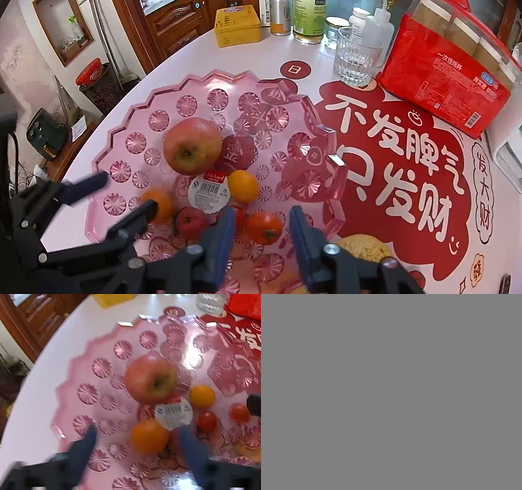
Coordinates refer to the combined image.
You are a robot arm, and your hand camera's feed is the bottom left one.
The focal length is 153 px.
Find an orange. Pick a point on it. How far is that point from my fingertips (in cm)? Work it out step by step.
Where the fingertips would meet: at (135, 428), depth ≈ 13.1 cm
Orange: at (149, 436), depth ≈ 15.7 cm
Ahead = object depth − fingertip depth = 15.7 − 13.1 = 2.6 cm
Right of the fingertips ≈ 1.4 cm
Down from the fingertips ≈ 1.5 cm
Distance = √(ahead² + right² + down²) = √(2.6² + 1.4² + 1.5²) = 3.3 cm
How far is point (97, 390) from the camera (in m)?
0.196
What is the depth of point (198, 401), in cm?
18.6
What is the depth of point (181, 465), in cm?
16.8
